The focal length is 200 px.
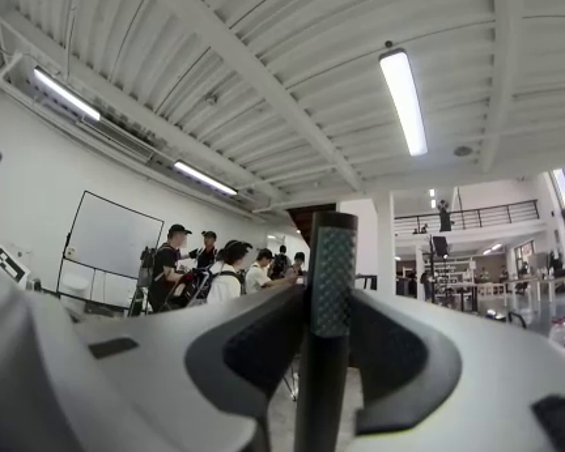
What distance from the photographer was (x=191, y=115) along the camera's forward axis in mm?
2269

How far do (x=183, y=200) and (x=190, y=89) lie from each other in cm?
269.4

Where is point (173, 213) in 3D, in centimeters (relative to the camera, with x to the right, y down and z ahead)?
(-223.7, -18.7, 396.7)

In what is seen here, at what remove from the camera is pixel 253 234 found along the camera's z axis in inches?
206.72

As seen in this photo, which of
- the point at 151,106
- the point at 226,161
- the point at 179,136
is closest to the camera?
the point at 151,106

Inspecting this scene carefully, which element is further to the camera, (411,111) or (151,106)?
(151,106)

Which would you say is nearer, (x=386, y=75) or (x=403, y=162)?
(x=386, y=75)

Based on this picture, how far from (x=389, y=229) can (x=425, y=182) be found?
94.7 cm

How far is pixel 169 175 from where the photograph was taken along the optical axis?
13.067 feet

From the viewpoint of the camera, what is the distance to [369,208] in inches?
148.43

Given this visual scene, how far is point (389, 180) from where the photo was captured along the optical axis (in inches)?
111.95

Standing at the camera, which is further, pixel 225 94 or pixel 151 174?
pixel 151 174

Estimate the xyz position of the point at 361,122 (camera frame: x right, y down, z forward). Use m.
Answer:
(0.846, -1.135, 1.846)

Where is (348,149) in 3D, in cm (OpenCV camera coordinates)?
(86.9, -101.8, 240.4)

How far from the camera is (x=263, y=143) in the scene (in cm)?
262.4

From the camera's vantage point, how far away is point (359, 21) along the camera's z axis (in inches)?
33.02

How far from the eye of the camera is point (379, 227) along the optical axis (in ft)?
9.176

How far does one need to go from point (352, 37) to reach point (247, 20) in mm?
818

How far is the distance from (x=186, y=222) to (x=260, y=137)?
8.616 ft

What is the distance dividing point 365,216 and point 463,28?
11.332 ft

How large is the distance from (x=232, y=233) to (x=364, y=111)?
402.7 centimetres

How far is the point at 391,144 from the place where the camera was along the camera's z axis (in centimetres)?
209.1

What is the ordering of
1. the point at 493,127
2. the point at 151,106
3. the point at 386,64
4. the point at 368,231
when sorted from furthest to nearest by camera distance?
the point at 368,231, the point at 151,106, the point at 493,127, the point at 386,64
